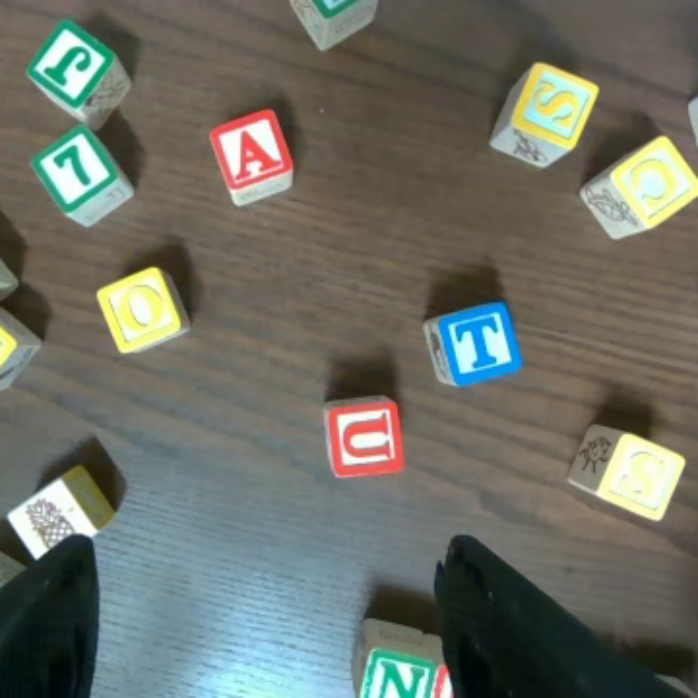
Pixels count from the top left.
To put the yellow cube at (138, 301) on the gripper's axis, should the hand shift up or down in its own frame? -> Down.
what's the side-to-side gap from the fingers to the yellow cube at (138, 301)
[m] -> Left by 0.053 m.
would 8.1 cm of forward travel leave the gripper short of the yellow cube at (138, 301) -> Yep.
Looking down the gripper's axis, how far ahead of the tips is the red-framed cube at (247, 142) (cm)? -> Approximately 21.2 cm.
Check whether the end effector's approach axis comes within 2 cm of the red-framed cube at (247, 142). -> Nope.
